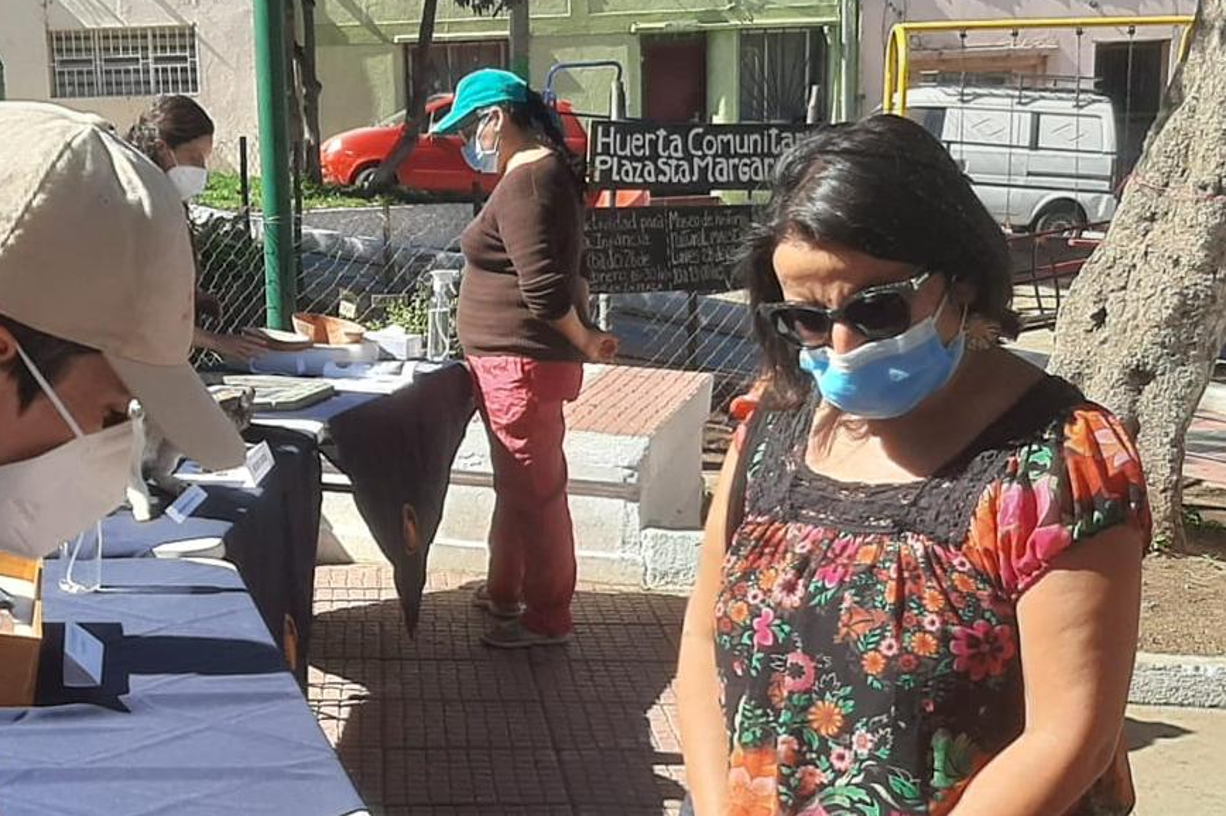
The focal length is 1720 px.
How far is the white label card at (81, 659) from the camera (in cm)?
299.6
